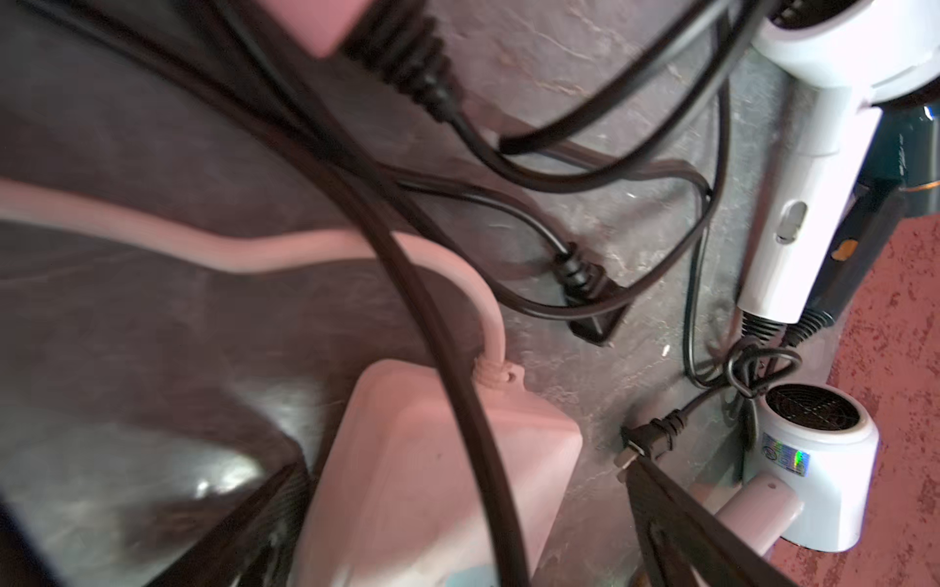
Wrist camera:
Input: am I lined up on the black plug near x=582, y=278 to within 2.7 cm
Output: No.
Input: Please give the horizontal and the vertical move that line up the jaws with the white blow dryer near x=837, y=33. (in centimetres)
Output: Right: 16.5 cm, up: 11.8 cm.
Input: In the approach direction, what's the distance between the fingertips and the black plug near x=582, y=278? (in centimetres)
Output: ~5.3 cm.
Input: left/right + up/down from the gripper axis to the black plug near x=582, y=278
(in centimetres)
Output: Right: 4.5 cm, up: 3.5 cm.
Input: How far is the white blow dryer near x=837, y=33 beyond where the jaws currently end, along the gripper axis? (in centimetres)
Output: ~11.7 cm.
